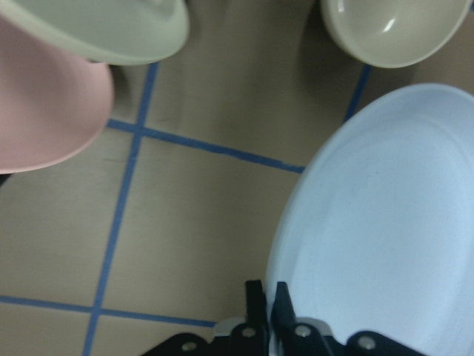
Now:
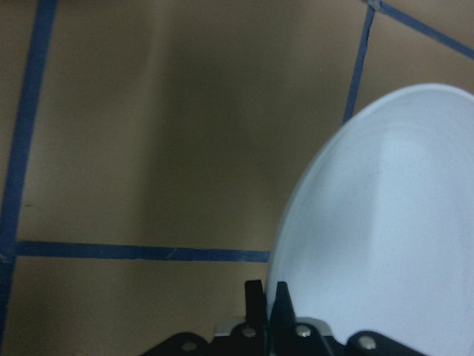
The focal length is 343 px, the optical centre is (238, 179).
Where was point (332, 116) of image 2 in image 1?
out of view
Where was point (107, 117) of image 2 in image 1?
hidden
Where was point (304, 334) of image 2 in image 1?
on the gripper
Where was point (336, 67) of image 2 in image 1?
out of view
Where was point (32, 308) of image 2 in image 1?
hidden
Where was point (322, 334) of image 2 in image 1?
on the gripper
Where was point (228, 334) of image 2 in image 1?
on the gripper
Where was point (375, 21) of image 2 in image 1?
out of view
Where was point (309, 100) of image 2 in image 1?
out of view
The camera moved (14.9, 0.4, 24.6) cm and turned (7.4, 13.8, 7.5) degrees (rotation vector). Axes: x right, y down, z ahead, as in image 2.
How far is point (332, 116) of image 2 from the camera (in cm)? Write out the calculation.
Match in image 1: out of view, so can't triangulate
Depth ≈ 30.0 cm
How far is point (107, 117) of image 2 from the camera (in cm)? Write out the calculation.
Match in image 1: hidden, so can't triangulate
Depth ≈ 22.3 cm
